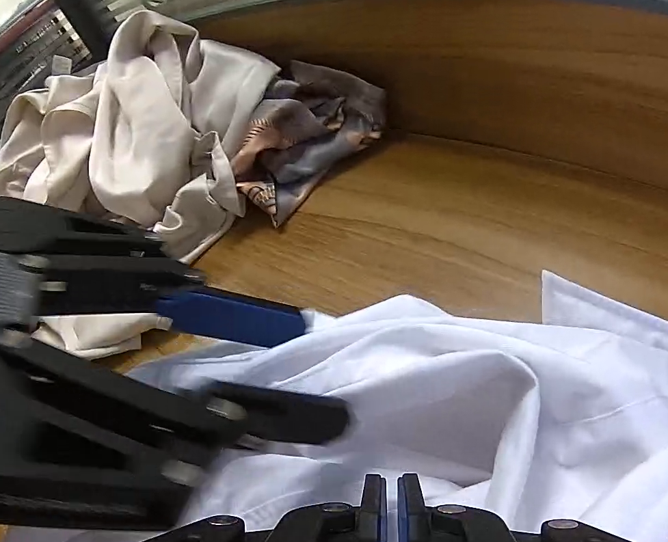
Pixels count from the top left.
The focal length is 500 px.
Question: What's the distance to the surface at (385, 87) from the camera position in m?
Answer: 0.406

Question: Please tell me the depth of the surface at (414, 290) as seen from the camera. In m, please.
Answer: 0.316

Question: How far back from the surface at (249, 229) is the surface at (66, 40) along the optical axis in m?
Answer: 0.194

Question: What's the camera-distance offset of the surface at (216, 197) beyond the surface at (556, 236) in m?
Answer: 0.113

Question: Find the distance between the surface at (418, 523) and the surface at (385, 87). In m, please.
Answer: 0.374

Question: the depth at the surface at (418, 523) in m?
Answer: 0.094

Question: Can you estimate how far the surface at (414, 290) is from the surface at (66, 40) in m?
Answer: 0.640

